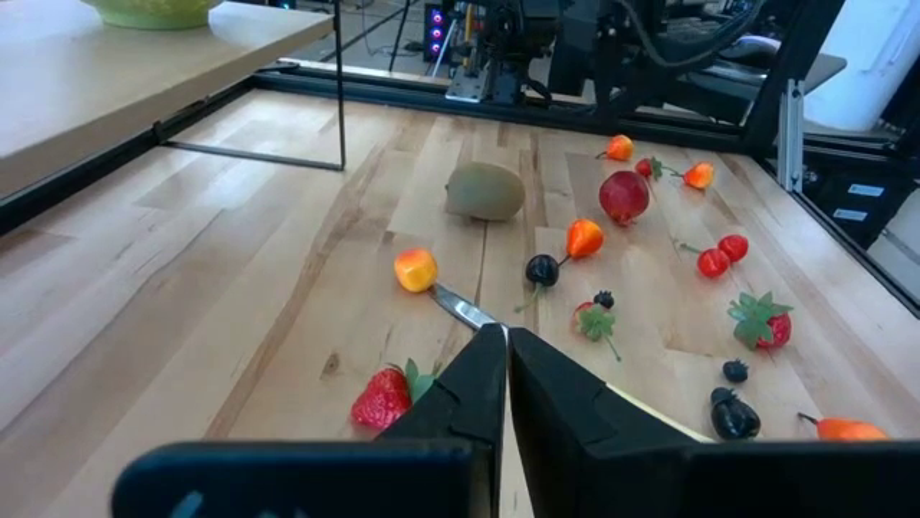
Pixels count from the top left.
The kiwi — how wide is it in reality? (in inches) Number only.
3
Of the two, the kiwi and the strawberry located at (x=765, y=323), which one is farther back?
kiwi
